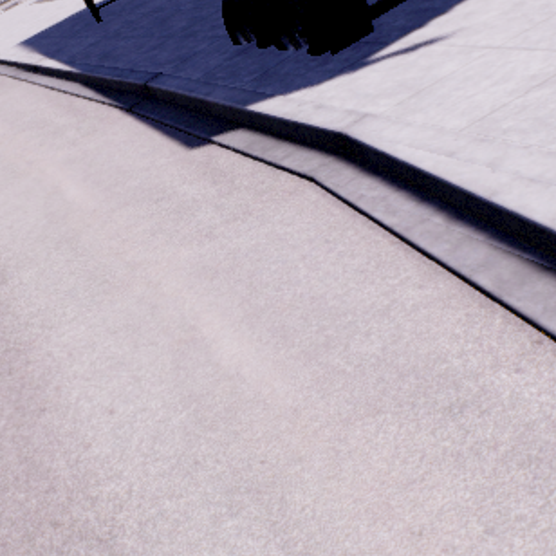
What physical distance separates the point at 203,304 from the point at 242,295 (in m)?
0.31

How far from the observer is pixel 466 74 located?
16.7 feet

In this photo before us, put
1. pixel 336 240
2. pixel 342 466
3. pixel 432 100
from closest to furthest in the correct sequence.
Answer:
pixel 342 466, pixel 336 240, pixel 432 100

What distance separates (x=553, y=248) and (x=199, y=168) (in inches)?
141

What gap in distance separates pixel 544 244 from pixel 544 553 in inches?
64.7

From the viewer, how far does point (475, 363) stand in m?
3.24

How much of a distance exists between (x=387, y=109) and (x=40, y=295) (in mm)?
3513

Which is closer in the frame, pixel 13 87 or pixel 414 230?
pixel 414 230

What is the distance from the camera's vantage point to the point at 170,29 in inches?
420

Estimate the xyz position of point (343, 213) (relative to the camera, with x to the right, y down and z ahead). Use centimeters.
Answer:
(48, -51, 459)

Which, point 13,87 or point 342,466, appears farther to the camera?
point 13,87

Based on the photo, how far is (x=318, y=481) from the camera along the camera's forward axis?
299 centimetres

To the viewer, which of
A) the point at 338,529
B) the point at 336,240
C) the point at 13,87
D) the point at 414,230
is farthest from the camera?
the point at 13,87

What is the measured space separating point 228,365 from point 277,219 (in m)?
1.54

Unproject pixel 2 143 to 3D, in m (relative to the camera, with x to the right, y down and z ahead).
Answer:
(-4.99, -2.43, 9.60)

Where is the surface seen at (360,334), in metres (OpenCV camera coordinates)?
(0.45, 0.31, 3.61)

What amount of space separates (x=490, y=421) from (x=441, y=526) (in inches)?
21.7

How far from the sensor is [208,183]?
5722mm

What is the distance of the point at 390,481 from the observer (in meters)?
2.89

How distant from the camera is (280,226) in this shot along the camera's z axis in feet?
15.5

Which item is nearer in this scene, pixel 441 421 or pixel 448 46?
pixel 441 421

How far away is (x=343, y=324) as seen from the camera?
371cm

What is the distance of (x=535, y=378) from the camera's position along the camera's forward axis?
3.09 meters
